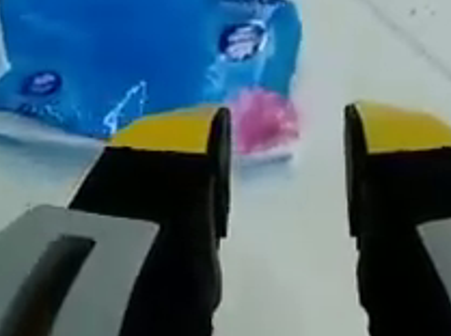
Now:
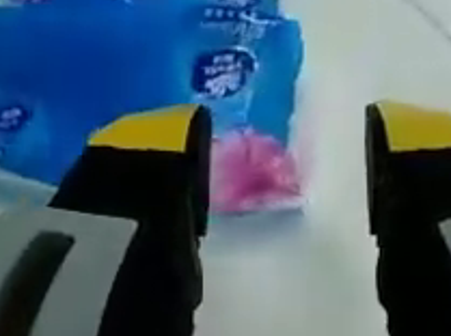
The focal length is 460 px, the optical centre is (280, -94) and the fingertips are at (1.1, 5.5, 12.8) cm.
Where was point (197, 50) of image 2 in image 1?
[221, 23]
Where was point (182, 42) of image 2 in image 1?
[206, 16]
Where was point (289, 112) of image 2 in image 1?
[291, 73]
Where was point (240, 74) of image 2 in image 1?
[254, 42]
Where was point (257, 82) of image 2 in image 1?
[267, 50]
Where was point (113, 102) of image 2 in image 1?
[139, 72]
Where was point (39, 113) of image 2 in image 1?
[71, 80]
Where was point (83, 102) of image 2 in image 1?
[116, 69]
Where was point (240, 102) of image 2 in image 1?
[255, 65]
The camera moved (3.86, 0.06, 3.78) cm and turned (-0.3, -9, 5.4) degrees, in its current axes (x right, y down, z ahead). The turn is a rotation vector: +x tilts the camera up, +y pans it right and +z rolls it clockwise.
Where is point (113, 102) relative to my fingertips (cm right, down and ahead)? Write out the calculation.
In image 1: (139, 72)
Lens distortion: too large to triangulate
Depth by eye ≈ 13.7 cm
Right of the camera ≈ -5.6 cm
Down from the camera ≈ 6.6 cm
Offset = (right, down, depth) − fingertips = (-5.6, 6.6, 13.7) − (1.1, 5.5, 12.8) = (-6.7, 1.1, 0.9) cm
Would the fingertips close on that exact spot? no
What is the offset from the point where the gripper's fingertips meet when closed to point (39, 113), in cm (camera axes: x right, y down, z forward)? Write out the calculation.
In image 1: (71, 80)
Lens distortion: too large to triangulate
Depth by eye ≈ 13.5 cm
Right of the camera ≈ -8.6 cm
Down from the camera ≈ 7.3 cm
Offset = (right, down, depth) − fingertips = (-8.6, 7.3, 13.5) − (1.1, 5.5, 12.8) = (-9.7, 1.8, 0.7) cm
Would the fingertips close on that exact spot? no
